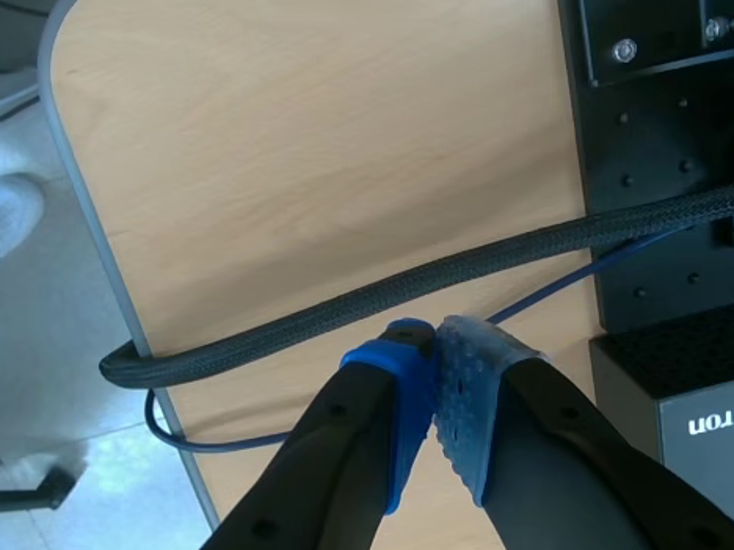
How far is the spot at pixel column 632, row 46 from where the picture was taken (centimeters)?
27.8 cm

Which lies at the greater depth: the spot at pixel column 389, row 221 or the spot at pixel column 27, row 212?
the spot at pixel column 27, row 212

The spot at pixel column 665, row 322 is how far from the camera (centimeters)?
32.8 cm

